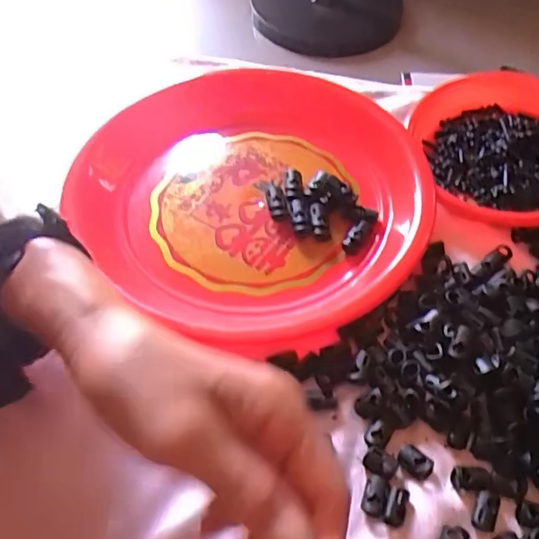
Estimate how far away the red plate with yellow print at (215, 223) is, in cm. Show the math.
Edges: (60, 209), (437, 209)
Real size ≈ 28.3 cm
Size in the image = 437 - 60 = 377 px
Focal length ≈ 520 px
Depth = focal length × real size / size in the image = 520 × 28.3 / 377 = 39.0 cm
